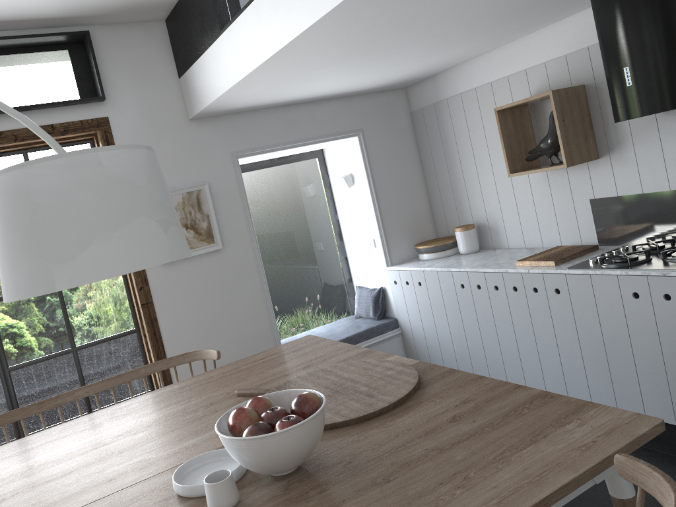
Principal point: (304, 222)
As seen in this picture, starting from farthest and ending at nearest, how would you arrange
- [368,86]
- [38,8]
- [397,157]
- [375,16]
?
1. [397,157]
2. [368,86]
3. [38,8]
4. [375,16]

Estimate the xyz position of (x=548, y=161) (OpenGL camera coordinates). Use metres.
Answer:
(1.59, 0.40, -3.81)

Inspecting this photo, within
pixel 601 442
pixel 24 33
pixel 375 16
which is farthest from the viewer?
pixel 24 33

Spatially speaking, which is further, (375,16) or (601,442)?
(375,16)

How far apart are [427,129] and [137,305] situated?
263 cm

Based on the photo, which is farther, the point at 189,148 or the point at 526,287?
the point at 189,148

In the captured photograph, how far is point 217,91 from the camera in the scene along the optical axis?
11.3ft

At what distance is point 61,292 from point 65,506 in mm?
2218

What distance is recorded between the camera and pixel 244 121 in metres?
4.21

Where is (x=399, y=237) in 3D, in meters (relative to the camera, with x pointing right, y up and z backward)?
(0.78, -0.12, -4.77)

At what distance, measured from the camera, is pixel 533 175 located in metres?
3.94

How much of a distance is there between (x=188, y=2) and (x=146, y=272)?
5.65 feet

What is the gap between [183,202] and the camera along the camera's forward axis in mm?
3949

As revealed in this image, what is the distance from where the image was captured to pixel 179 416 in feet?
7.39

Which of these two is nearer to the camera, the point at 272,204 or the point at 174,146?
the point at 174,146

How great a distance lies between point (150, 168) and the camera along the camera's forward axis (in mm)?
1400

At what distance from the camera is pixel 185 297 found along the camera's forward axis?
394 centimetres

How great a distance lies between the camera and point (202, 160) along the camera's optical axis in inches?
159

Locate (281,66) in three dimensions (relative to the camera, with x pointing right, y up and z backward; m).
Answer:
(-0.12, 0.81, -3.03)

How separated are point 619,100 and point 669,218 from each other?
0.80 meters

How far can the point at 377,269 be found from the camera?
4.83m

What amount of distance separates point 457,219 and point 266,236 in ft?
5.13

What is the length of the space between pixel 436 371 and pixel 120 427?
1239 millimetres
